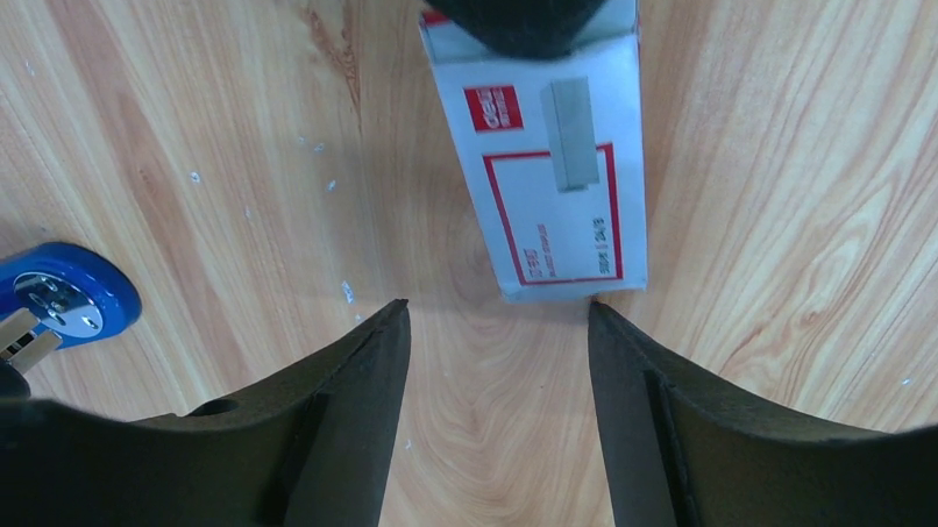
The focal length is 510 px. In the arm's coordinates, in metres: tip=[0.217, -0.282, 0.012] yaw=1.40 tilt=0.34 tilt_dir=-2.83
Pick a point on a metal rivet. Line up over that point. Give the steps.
Metal rivet: at (61, 298)
Where the gripper would land: (500, 302)
Offset right in the picture ≈ -0.144 m
Offset up in the picture ≈ -0.008 m
Picture right, in the arm's axes = (cos(yaw), sin(yaw)) = (cos(1.40), sin(1.40)) = (0.170, 0.985)
Picture up, in the arm's axes = (-sin(yaw), cos(yaw)) = (-0.985, 0.170)
Move = offset right · picture right + offset up · picture up = -0.144 · (0.170, 0.985) + (-0.008) · (-0.985, 0.170) = (-0.017, -0.143) m
New position = tip + move = (0.217, -0.282) + (-0.017, -0.143) = (0.200, -0.425) m
Distance to move = √((-0.017)² + (-0.143)²) = 0.144 m
Lined up to begin with (within 0.02 m)? 0.144 ≥ 0.02, so no
